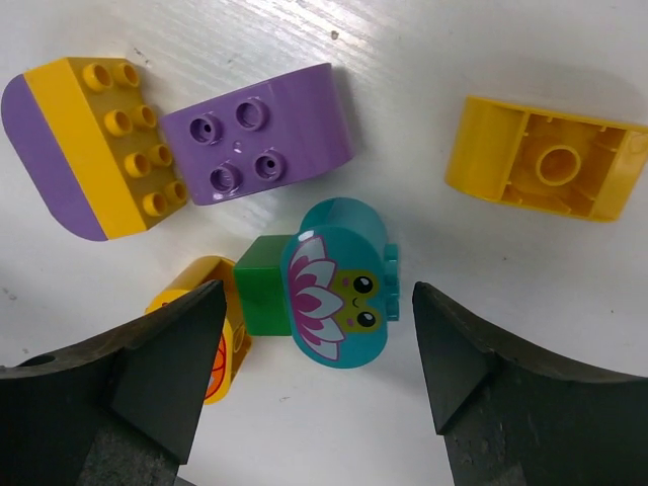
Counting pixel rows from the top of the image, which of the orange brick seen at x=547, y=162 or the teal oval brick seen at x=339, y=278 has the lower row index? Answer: the orange brick
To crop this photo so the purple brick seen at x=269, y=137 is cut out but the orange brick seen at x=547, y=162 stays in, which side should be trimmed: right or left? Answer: left
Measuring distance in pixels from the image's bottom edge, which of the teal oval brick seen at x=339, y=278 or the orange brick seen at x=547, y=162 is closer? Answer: the teal oval brick
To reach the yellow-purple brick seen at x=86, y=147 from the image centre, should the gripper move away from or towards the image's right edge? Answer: away from
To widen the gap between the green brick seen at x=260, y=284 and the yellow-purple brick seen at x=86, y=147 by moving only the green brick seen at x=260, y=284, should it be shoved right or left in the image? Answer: right
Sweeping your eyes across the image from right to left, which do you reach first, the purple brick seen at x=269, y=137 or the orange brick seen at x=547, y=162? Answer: the orange brick
